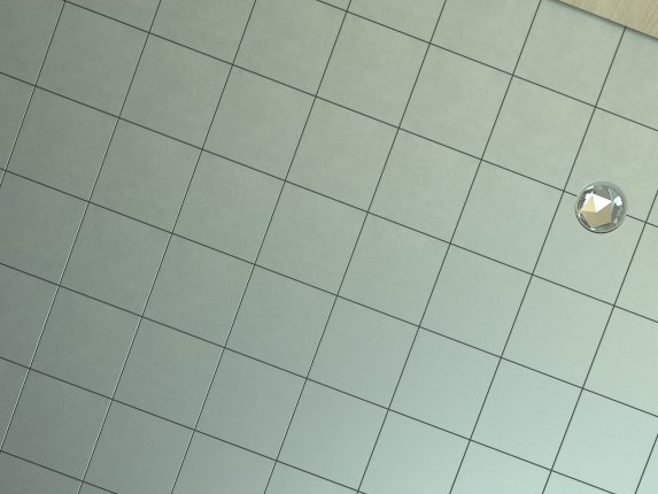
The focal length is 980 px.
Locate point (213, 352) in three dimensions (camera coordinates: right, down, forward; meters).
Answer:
(-0.43, 0.38, 3.66)

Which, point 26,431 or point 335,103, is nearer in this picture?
point 26,431

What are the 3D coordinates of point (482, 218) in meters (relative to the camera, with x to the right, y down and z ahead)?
(0.57, -0.09, 3.75)

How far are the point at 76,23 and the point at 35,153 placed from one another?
49 centimetres

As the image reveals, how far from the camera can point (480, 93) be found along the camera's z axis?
3862 mm

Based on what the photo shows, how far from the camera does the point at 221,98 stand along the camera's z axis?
3.88m

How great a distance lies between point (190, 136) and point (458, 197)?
3.30 feet

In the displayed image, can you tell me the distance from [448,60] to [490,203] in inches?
21.2

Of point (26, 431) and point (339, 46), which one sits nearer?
point (26, 431)

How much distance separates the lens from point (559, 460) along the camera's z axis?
3529mm

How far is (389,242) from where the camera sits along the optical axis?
12.3 feet

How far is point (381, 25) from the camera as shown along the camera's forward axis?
393 cm

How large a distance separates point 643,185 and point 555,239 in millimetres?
377

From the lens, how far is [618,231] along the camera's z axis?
3728mm

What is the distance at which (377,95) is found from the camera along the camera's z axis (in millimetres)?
3869

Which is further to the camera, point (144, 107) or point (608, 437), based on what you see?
point (144, 107)

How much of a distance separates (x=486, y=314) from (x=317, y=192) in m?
0.76

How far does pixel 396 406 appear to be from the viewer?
3.59 m

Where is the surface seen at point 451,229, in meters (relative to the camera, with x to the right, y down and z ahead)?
(0.45, -0.06, 3.75)

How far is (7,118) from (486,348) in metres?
1.94

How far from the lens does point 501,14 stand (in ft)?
12.9
